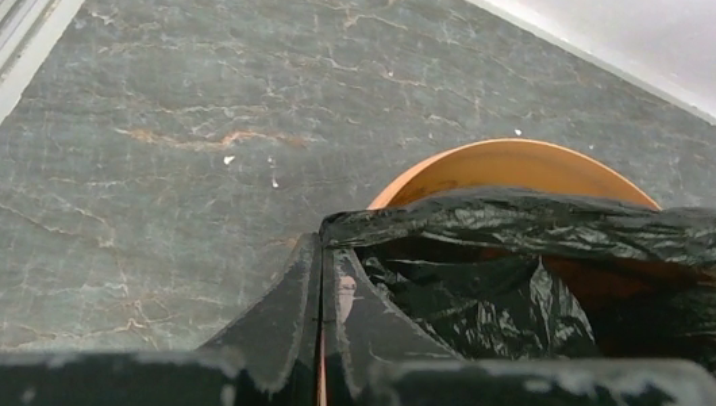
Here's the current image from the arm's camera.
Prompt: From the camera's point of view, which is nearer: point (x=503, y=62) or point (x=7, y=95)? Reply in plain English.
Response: Point (x=7, y=95) is in front.

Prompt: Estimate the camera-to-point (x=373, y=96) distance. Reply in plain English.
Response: That's 60.3 centimeters.

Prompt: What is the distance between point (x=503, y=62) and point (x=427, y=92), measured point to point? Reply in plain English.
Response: Around 11.7 centimeters.

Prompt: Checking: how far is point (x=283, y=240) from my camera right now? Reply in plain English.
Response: Its depth is about 51.7 centimeters.

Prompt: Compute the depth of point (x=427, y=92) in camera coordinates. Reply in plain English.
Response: That's 62.9 centimeters.

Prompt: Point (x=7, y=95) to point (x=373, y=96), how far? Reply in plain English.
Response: Just about 33.9 centimeters.

